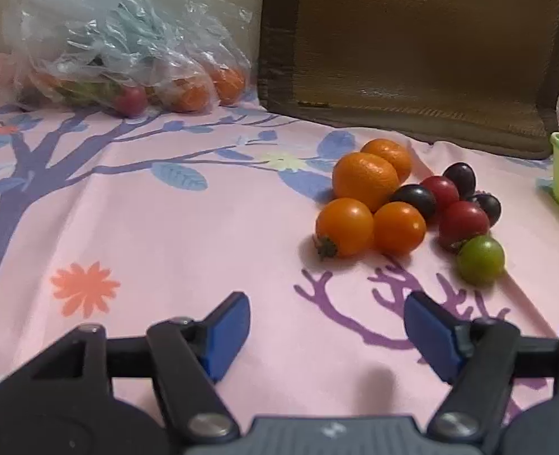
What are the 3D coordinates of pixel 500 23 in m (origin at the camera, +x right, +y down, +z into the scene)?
(0.241, -0.226, 0.375)

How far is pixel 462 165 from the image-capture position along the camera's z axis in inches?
10.69

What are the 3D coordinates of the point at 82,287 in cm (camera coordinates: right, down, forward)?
(-8.6, 2.6, 16.6)

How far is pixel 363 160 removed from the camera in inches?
9.44

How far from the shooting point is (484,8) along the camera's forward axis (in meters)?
0.365

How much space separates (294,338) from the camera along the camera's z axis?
164 millimetres

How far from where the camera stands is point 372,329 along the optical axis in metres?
0.173

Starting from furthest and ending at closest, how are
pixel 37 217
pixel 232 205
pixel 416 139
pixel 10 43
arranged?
pixel 416 139 → pixel 10 43 → pixel 232 205 → pixel 37 217

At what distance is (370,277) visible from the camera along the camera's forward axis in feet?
0.660

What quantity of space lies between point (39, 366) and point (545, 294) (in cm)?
23.8

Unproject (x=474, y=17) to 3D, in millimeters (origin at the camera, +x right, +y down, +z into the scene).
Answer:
(206, -226, 372)

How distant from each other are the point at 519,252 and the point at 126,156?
0.265 metres

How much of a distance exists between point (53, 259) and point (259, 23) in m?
0.316

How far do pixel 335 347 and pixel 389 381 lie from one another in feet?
0.085

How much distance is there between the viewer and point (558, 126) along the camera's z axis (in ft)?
1.478

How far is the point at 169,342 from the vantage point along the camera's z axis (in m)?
0.090

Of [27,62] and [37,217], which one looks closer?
[37,217]

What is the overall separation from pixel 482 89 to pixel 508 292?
0.319 m

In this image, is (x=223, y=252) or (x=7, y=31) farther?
(x=7, y=31)

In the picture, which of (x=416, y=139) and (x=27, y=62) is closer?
(x=27, y=62)

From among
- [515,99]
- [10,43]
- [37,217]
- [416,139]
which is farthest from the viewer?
[515,99]

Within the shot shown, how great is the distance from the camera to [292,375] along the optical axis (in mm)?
149

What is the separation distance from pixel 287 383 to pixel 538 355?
9.1 centimetres
